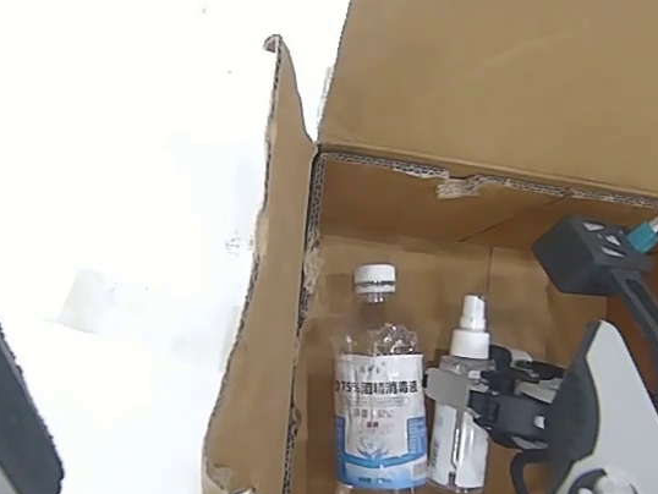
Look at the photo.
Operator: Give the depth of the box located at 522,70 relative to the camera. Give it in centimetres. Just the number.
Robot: 27.9
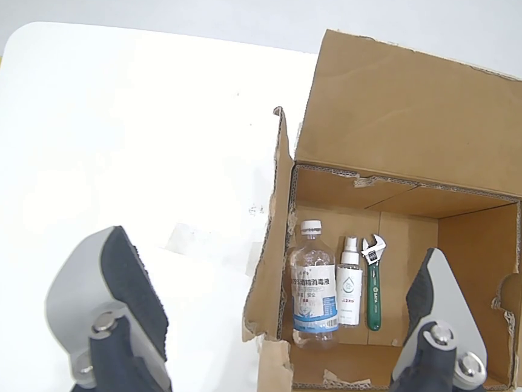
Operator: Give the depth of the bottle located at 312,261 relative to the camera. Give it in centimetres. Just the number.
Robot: 40.1
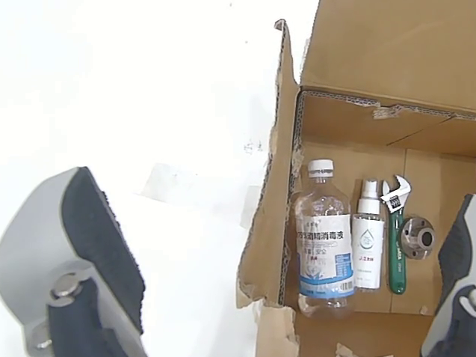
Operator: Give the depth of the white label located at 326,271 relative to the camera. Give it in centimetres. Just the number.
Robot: 39.1
